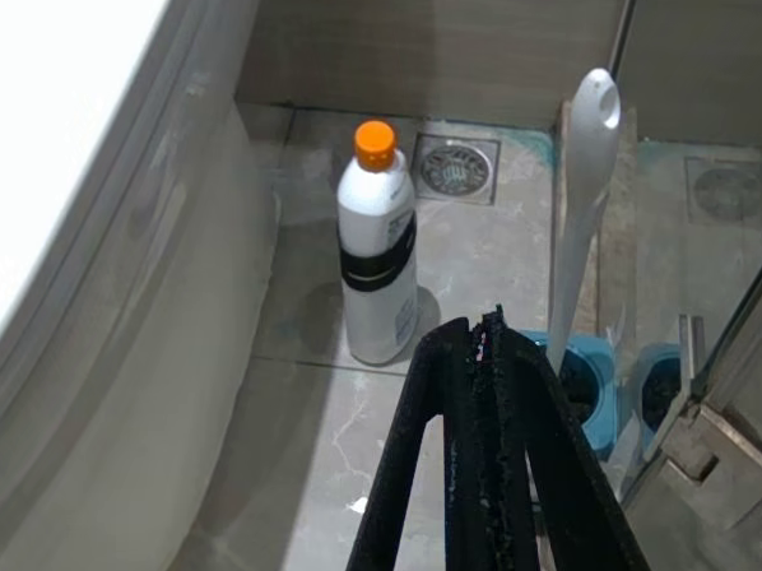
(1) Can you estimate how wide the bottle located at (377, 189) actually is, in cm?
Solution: 6.7 cm
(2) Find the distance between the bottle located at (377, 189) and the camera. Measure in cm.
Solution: 64.1 cm
